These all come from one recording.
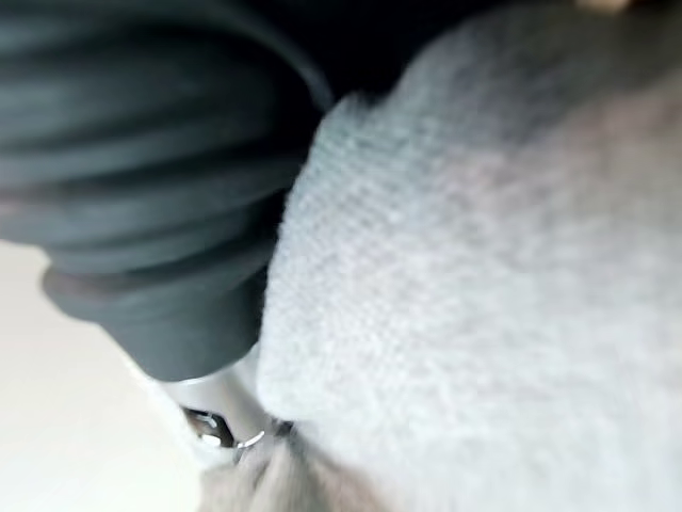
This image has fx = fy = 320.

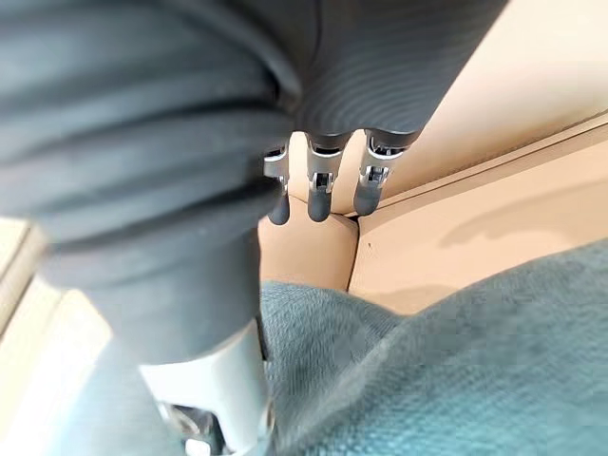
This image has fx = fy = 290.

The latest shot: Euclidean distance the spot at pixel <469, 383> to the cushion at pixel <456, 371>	0.2 inches
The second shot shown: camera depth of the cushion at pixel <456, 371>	3.6 inches
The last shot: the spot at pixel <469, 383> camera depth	3.5 inches
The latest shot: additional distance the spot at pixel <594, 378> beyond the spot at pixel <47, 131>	1.8 inches
